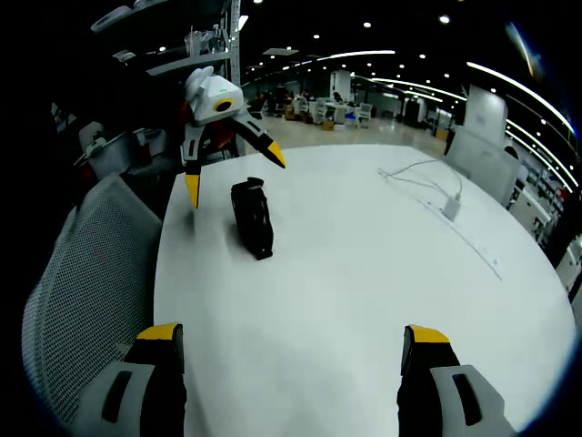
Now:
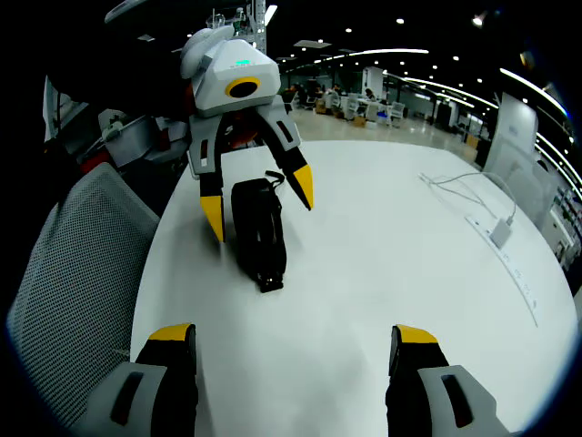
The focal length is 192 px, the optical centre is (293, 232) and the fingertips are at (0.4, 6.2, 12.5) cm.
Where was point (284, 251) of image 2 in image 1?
[271, 230]
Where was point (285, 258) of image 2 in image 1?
[272, 235]
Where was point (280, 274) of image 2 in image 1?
[270, 247]
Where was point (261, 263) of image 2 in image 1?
[256, 238]
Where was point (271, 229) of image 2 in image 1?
[262, 212]
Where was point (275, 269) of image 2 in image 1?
[266, 242]
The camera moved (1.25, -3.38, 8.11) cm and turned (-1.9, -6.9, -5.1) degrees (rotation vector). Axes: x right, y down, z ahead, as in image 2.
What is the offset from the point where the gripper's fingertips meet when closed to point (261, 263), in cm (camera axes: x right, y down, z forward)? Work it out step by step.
Same point in image 1: (256, 238)
Lens distortion: small
Without the rotation = (256, 238) rotated by (1.9, 6.9, 5.1) degrees = (279, 229)
Parallax in y = 229 - 263 = -34 px
Pixels from centre = 229 - 232 = -3 px
Depth = (focal length × move down - pixels from centre × move ahead) / parallax = (192 × (-3.38) - (-3) × 8.11) / (-34) = (-648.96 - (-24.33)) / (-34) = -624.63 / (-34) = 18.4 cm
Right of the camera = (x - centre x) × depth / focal length = (261 - 293) × 18.4 / 192 = -3.1 cm
Down from the camera = (y - centre y) × depth / focal length = (263 - 232) × 18.4 / 192 = 3.0 cm
From the fingertips = (right, down, depth) - fingertips = (-3.1, 3.0, 18.4) - (0.4, 6.2, 12.5) = (-3.5, -3.2, 5.9) cm
Between the fingers? no
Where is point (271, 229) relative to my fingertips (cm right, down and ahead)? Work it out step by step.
Same point in image 1: (262, 212)
Lens distortion: small
Without the rotation = (262, 212) rotated by (1.9, 6.9, 5.1) degrees = (287, 204)
Parallax in y = 204 - 229 = -25 px
Pixels from centre = 204 - 232 = -28 px
Depth = (focal length × move down - pixels from centre × move ahead) / parallax = (192 × (-3.38) - (-28) × 8.11) / (-25) = (-648.96 - (-227.08)) / (-25) = -421.88 / (-25) = 16.9 cm
Right of the camera = (x - centre x) × depth / focal length = (271 - 293) × 16.9 / 192 = -1.9 cm
Down from the camera = (y - centre y) × depth / focal length = (229 - 232) × 16.9 / 192 = -0.3 cm
From the fingertips = (right, down, depth) - fingertips = (-1.9, -0.3, 16.9) - (0.4, 6.2, 12.5) = (-2.3, -6.5, 4.4) cm
Between the fingers? no
